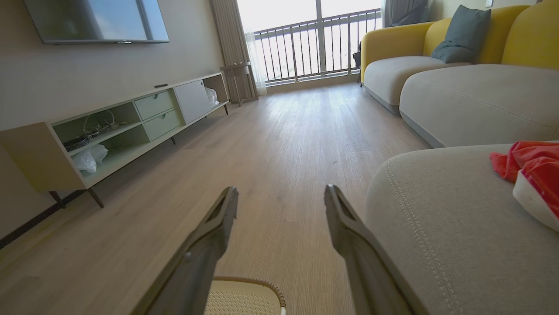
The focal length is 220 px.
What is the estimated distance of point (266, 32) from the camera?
3.283 m

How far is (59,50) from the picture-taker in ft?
4.141

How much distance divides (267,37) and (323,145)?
2.646 meters

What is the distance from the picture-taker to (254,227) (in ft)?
2.726

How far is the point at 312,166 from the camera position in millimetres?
1187

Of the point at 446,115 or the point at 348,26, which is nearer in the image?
the point at 446,115

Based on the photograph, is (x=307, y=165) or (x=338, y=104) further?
(x=338, y=104)

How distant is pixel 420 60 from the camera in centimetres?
160.9

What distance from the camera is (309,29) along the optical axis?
3.181 meters

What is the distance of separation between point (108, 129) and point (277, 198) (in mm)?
1207

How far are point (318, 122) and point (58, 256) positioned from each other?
174.0 centimetres

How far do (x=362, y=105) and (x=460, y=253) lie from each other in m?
2.018

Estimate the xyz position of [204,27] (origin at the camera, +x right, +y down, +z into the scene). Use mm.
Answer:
(-984, -1716, 2847)

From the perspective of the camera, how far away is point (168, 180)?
4.403ft

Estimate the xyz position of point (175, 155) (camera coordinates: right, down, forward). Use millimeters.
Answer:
(-827, -16, 1739)

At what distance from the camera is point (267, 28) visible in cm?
324.9

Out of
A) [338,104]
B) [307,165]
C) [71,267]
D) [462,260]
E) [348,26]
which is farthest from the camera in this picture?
[348,26]

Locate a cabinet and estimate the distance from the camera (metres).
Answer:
(130, 127), 1.381 metres
